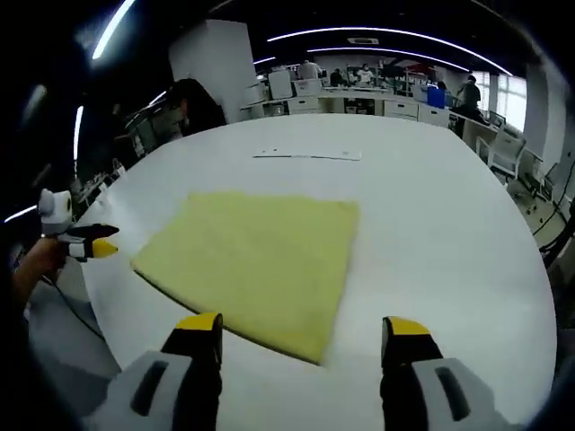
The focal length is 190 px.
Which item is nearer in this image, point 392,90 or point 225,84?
point 225,84

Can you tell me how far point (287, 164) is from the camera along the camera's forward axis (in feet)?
1.414

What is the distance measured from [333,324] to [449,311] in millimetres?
132

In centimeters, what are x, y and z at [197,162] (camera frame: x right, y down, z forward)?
(-36.8, -24.5, 59.5)

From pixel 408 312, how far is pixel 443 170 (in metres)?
0.387

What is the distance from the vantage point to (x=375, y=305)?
0.560 ft

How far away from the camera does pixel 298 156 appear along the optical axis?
0.461 m

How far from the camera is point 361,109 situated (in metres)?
3.822

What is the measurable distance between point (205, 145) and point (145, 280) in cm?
75.0

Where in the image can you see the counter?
[467,225]

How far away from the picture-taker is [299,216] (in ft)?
0.921

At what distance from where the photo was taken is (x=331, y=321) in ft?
0.547

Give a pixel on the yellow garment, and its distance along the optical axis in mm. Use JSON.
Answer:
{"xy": [256, 260], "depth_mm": 234}

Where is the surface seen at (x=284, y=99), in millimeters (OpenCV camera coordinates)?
(-165, -1614, 1955)

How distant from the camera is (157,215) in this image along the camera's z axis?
0.370 meters

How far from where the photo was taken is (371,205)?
11.22 inches

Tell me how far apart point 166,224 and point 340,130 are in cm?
61.4

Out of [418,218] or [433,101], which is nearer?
[418,218]

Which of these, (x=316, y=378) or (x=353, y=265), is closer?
(x=316, y=378)
